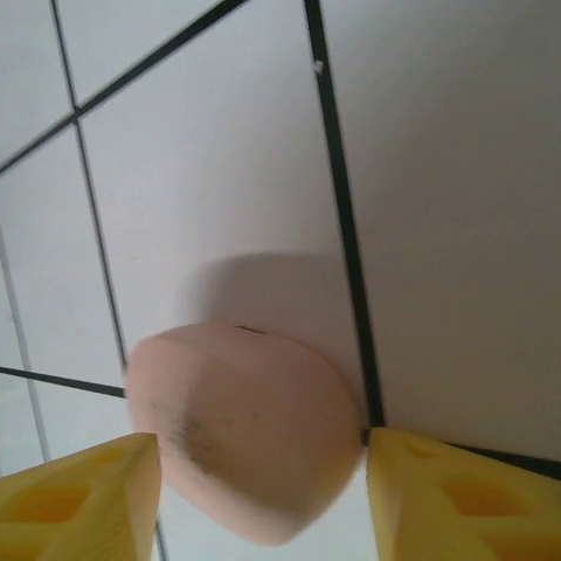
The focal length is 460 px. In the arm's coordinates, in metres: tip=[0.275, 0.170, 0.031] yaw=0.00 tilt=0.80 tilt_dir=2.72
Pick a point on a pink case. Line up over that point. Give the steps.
Pink case: at (249, 433)
Going straight down, the gripper lands at: (263, 455)
Error right in the image ≈ 0.001 m
Error up in the image ≈ 0.007 m
Image right, in the arm's axes = (cos(yaw), sin(yaw)) = (cos(0.00), sin(0.00)) = (1.000, 0.000)
Image up, in the arm's axes = (-sin(yaw), cos(yaw)) = (0.000, 1.000)
Move = error right × image right + error up × image up = 0.001 × (1.000, 0.000) + 0.007 × (0.000, 1.000) = (0.001, 0.007) m
New position = tip + move = (0.275, 0.170) + (0.001, 0.007) = (0.276, 0.177) m
Distance to move = √(0.001² + 0.007²) = 0.007 m
Lined up before moving (within 0.02 m)? 0.007 < 0.02, so yes
